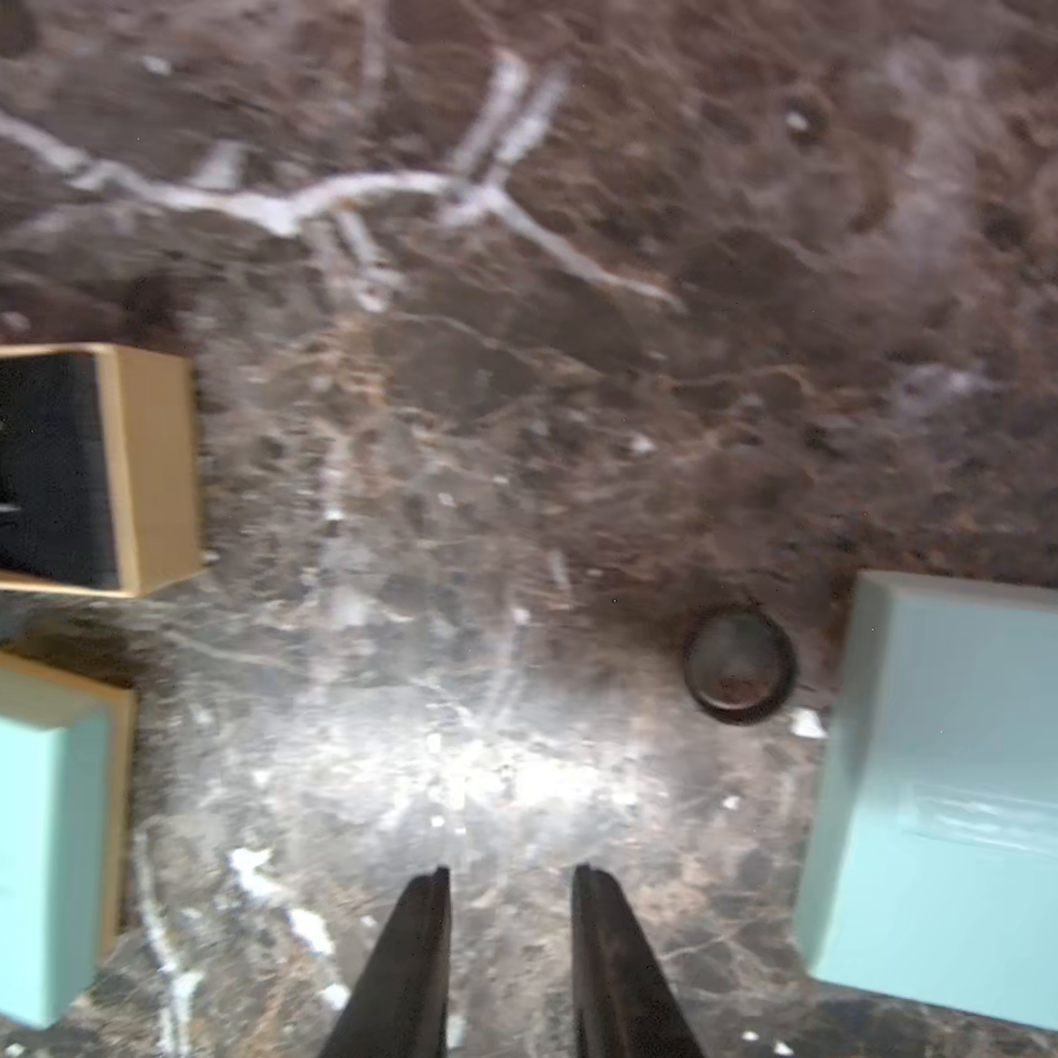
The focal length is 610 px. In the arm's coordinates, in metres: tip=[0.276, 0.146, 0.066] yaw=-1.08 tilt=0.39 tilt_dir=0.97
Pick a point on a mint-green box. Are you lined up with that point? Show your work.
Mint-green box: at (1009, 709)
Spot straight below the gripper: (546, 756)
Offset right in the picture ≈ 0.087 m
Offset up in the picture ≈ 0.023 m
Picture right, in the arm's axes = (cos(yaw), sin(yaw)) = (cos(-1.08), sin(-1.08)) = (0.471, -0.882)
Picture up, in the arm's axes = (-sin(yaw), cos(yaw)) = (0.882, 0.471)
Move = offset right × picture right + offset up × picture up = 0.087 × (0.471, -0.882) + 0.023 × (0.882, 0.471) = (0.061, -0.066) m
Target = tip + move = (0.276, 0.146) + (0.061, -0.066) = (0.337, 0.080) m
Distance to move = √(0.061² + (-0.066)²) = 0.090 m
Lined up (within 0.02 m)? 0.090 ≥ 0.02, so no
